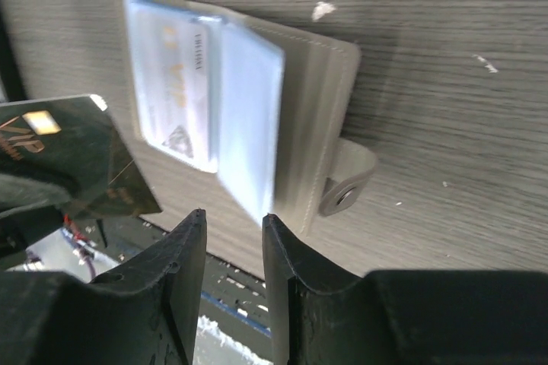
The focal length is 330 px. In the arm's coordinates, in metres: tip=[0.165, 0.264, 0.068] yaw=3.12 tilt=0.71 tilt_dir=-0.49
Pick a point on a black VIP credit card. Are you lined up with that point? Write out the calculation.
Black VIP credit card: at (55, 133)
Spot straight below the gripper: (263, 195)
Error right in the picture ≈ -0.062 m
Error up in the picture ≈ 0.040 m
Picture right, in the arm's axes = (cos(yaw), sin(yaw)) = (cos(3.12), sin(3.12)) = (-1.000, 0.022)
Picture up, in the arm's axes = (-sin(yaw), cos(yaw)) = (-0.022, -1.000)
Move = error right × picture right + error up × picture up = -0.062 × (-1.000, 0.022) + 0.040 × (-0.022, -1.000) = (0.061, -0.041) m
Target = tip + move = (0.165, 0.264) + (0.061, -0.041) = (0.226, 0.223) m
Distance to move = √(0.061² + (-0.041)²) = 0.073 m
Lined up (within 0.02 m)? 0.073 ≥ 0.02, so no
